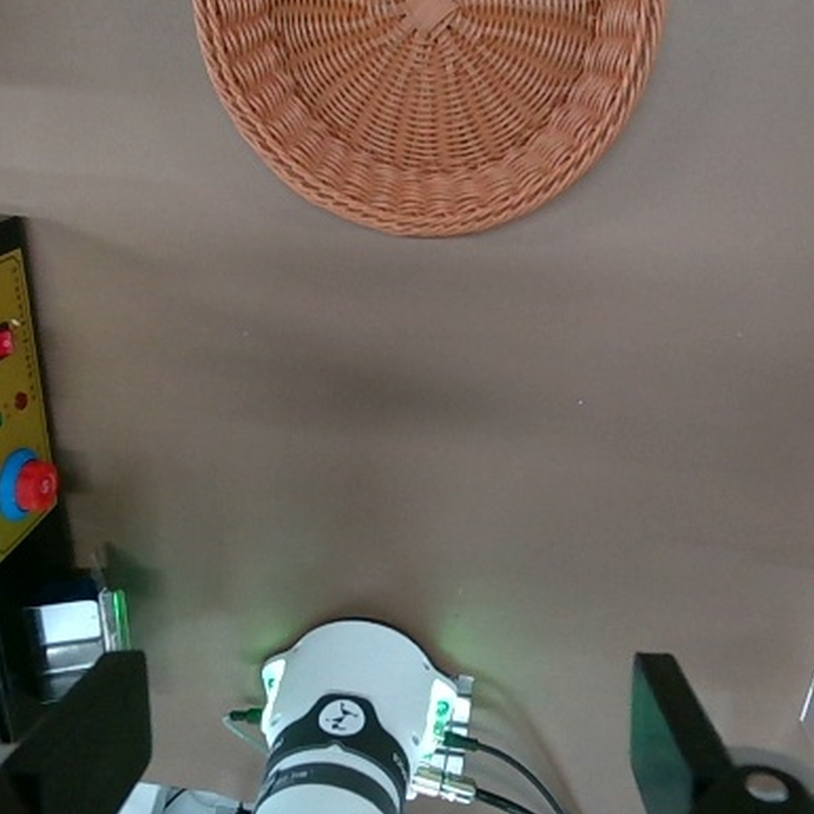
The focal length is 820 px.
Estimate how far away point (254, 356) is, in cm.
66.6
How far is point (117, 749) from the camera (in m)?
0.135
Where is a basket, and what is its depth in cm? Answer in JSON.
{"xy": [432, 51], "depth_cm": 55.7}
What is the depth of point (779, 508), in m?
0.692
